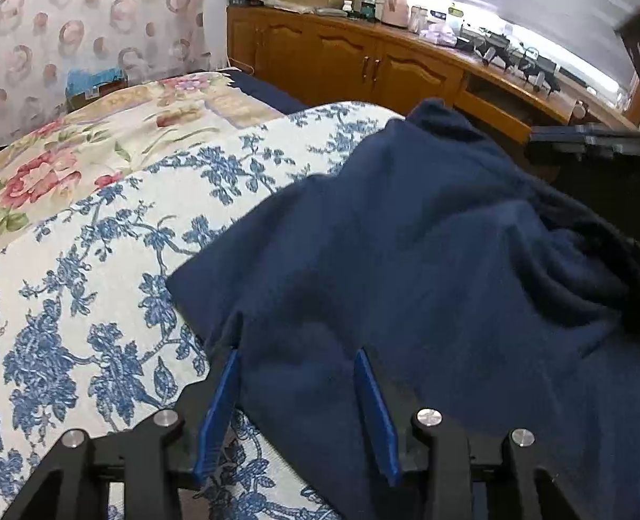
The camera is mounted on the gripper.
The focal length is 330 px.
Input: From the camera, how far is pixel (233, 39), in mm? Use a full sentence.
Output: The estimated depth of pixel (233, 39) from the camera is 1682 mm.
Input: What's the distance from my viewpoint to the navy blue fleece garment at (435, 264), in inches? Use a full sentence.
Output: In this image, the depth of the navy blue fleece garment at (435, 264) is roughly 6.0 in.
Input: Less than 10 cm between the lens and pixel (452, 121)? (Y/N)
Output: N
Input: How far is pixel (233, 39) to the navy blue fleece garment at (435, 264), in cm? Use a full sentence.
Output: The segment joining pixel (233, 39) and the navy blue fleece garment at (435, 264) has a length of 216.8 cm.
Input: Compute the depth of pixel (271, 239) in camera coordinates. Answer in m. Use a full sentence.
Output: The z-distance from the camera to pixel (271, 239) is 0.156 m.
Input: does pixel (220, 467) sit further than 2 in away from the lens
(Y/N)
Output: Y
